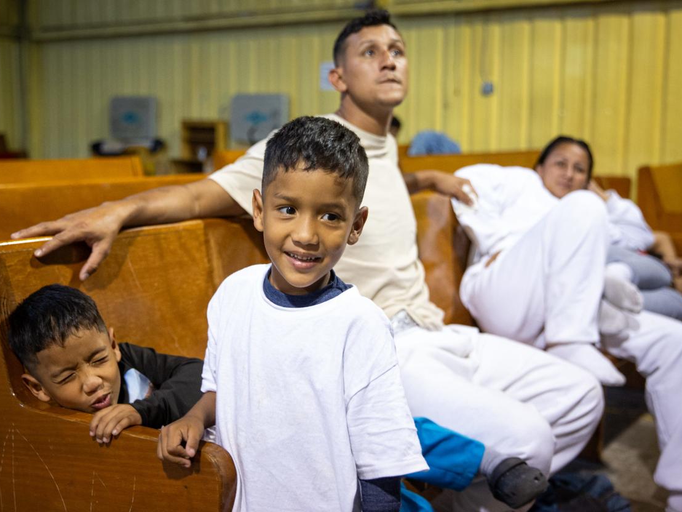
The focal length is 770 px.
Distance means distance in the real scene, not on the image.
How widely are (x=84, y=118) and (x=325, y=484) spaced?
917cm

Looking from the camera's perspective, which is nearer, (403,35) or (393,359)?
(393,359)

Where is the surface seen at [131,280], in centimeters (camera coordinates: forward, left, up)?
(167, 45, -5)

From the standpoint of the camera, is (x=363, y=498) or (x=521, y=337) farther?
(x=521, y=337)

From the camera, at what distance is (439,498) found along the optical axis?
2.10 m

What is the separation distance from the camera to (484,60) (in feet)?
22.4

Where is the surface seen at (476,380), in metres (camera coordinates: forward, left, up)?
(2.13, -0.38, -0.34)

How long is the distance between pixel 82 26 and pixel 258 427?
361 inches

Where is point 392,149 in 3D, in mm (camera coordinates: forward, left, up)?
(2353, -158, 326)

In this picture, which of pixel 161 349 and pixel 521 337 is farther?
pixel 521 337

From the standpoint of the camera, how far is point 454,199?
2.72 meters

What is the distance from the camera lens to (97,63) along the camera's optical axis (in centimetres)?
932

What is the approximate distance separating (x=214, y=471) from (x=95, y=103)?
9011 millimetres

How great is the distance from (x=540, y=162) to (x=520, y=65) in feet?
12.2

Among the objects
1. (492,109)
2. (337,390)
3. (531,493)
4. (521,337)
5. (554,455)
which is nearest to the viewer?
(337,390)

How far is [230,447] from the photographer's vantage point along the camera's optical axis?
1.20 metres

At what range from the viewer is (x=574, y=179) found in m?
3.11

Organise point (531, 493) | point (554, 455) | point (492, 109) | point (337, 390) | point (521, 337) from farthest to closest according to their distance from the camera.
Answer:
1. point (492, 109)
2. point (521, 337)
3. point (554, 455)
4. point (531, 493)
5. point (337, 390)

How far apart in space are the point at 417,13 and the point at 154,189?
18.7 ft

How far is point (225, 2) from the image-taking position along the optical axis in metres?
8.27

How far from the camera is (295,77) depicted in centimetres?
794

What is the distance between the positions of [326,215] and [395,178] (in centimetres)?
113

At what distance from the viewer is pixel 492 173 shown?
2.87 metres
